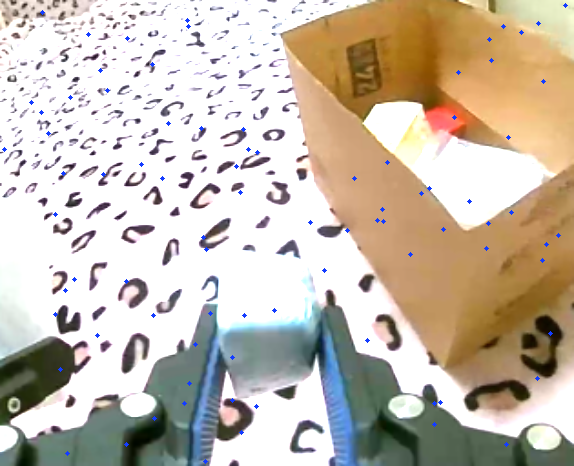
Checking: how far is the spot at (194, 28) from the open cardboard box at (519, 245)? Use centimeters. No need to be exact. around 93 centimetres
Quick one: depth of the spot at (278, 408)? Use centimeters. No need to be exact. around 31 centimetres
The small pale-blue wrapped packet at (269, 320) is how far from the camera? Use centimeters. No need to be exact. around 10 centimetres
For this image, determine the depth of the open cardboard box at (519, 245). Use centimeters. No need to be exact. around 22 centimetres
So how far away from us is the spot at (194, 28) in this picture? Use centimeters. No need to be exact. around 95 centimetres
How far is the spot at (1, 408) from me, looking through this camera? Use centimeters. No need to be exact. around 11 centimetres
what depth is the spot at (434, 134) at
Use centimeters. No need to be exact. around 36 centimetres
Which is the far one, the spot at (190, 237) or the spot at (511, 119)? the spot at (190, 237)
